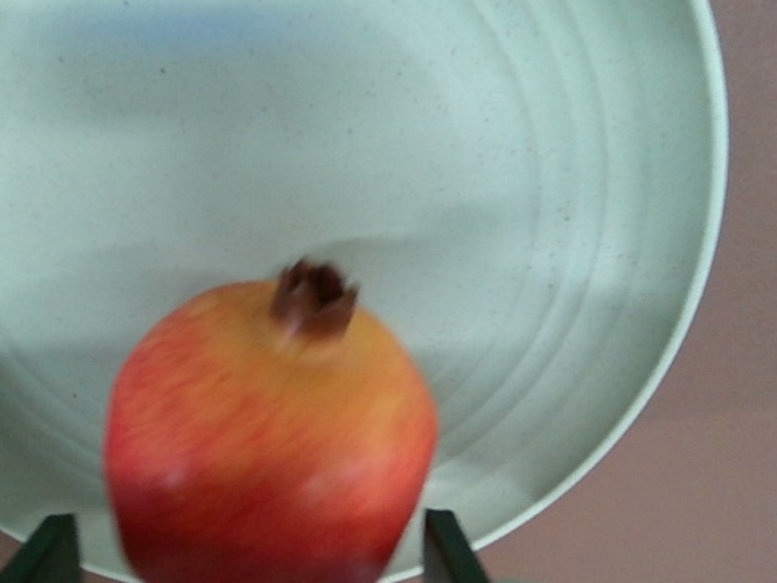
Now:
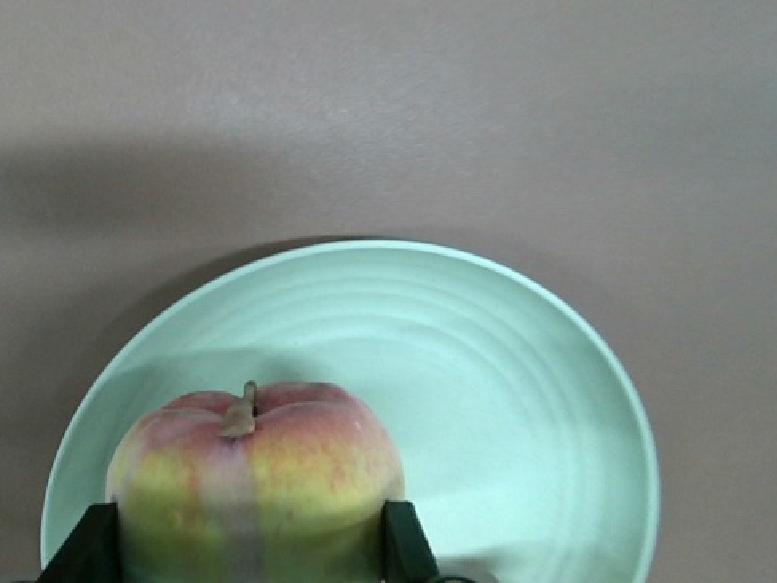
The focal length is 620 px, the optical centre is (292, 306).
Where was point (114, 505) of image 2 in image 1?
on the gripper
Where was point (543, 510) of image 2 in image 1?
[540, 237]
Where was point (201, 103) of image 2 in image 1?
out of view
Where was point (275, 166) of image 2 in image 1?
out of view
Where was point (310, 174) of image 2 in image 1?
out of view
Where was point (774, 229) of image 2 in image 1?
out of view
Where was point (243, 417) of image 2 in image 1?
moved
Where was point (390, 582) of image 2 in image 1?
on the gripper
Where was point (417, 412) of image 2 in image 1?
[329, 71]
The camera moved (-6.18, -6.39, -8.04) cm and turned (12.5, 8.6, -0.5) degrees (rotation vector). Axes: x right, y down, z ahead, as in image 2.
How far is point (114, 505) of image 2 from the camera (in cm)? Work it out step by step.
In image 1: it moves with the camera, so can't triangulate
Depth ≈ 15.3 cm
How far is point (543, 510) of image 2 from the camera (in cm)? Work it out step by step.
In image 1: (540, 237)
Lens distortion: small
Corrected for the turn = (540, 237) rotated by (-12.5, -8.6, 0.5) degrees = (437, 375)
Disparity in y = 375 - 510 = -135 px
Pixels from centre = 375 - 306 = 69 px
Depth = (focal length · move down - pixels from centre · move ahead) / disparity = (620 · (-6.39) - 69 · (-8.04)) / (-135) = (-3961.8 - (-554.76)) / (-135) = -3407.04 / (-135) = 25.2 cm
